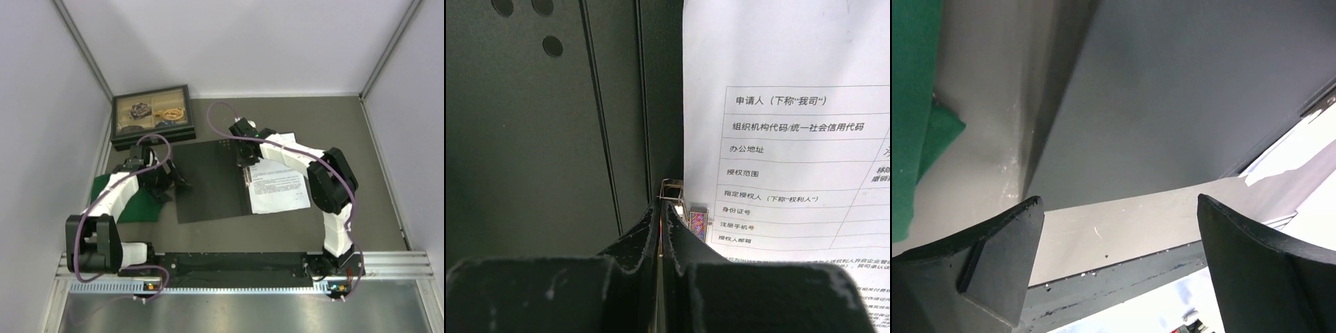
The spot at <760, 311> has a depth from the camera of 1.2 inches.
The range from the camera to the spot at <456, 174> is 8.2 inches.
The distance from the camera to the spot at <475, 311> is 1.2 inches.
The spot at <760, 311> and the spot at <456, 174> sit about 9.9 inches from each other.
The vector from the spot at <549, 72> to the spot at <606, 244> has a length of 5.1 inches.
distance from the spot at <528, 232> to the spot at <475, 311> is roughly 8.4 inches
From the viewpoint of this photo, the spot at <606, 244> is 8.4 inches away.
